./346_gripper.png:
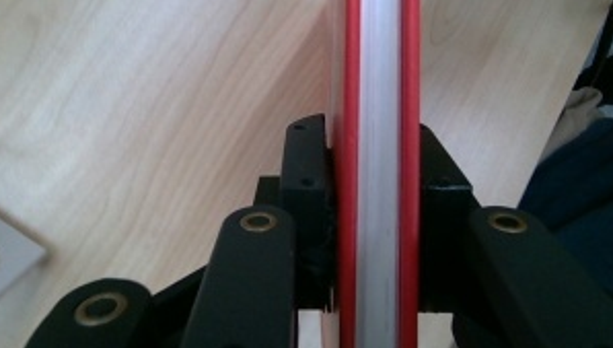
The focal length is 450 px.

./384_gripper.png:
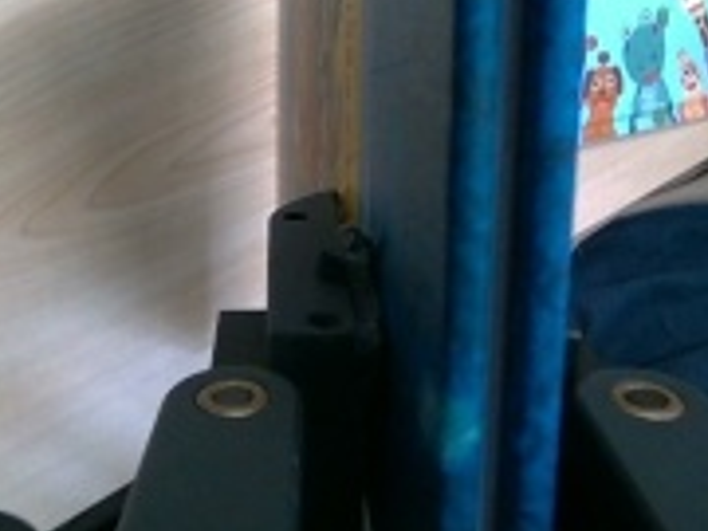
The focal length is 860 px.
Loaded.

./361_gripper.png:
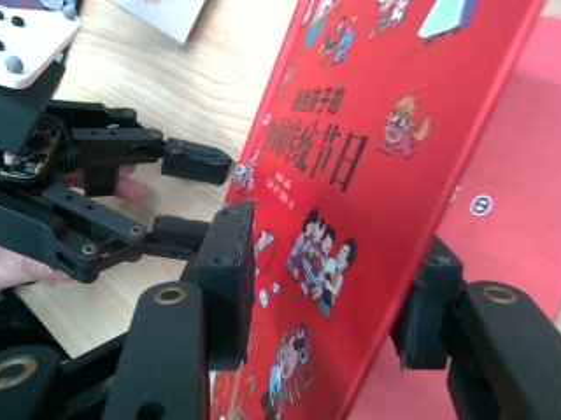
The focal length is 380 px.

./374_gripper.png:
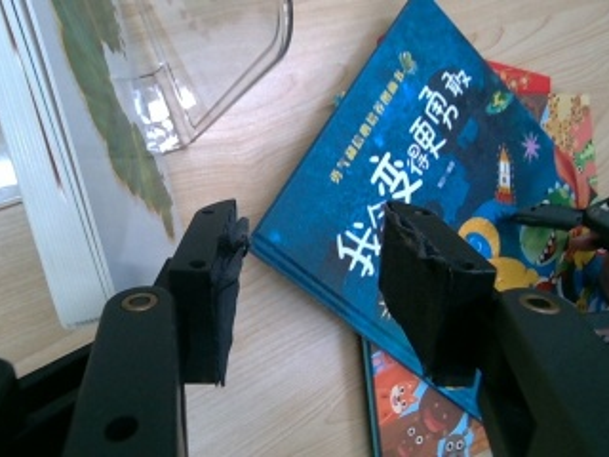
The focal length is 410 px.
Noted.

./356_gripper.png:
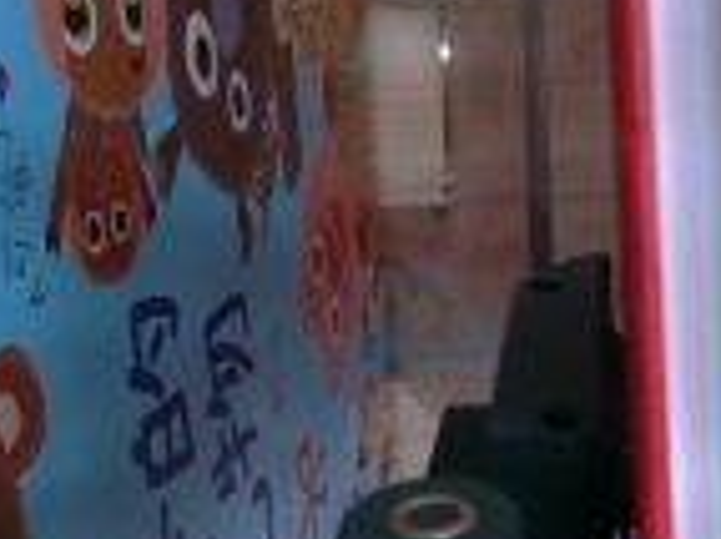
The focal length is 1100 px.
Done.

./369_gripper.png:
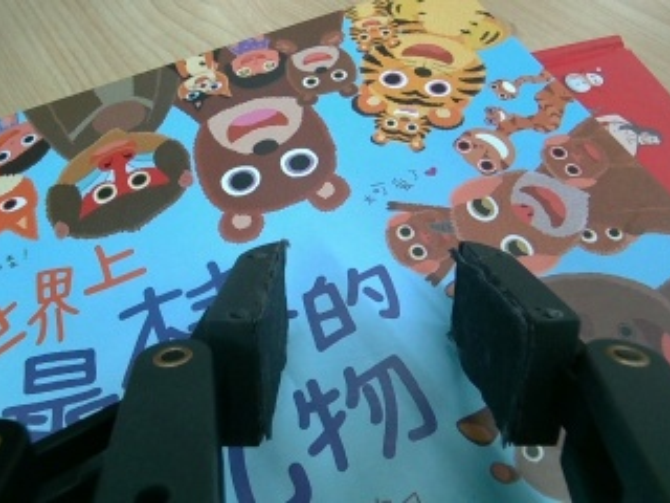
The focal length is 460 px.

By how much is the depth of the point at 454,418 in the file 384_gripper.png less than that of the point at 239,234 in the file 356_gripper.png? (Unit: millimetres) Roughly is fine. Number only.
110

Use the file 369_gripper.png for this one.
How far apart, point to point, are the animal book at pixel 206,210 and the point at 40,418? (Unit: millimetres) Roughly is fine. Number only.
66

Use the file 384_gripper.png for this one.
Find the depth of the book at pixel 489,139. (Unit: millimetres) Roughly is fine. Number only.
63

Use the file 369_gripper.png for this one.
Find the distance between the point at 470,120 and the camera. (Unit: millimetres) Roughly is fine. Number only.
143

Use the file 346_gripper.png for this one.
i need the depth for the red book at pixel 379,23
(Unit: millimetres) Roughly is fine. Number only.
72

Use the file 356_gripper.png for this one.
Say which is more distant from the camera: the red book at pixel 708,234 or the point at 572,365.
point at 572,365

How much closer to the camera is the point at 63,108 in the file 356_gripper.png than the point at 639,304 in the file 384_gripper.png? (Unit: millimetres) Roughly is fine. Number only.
367

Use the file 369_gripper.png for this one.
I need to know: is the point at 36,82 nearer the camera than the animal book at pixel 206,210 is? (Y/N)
N

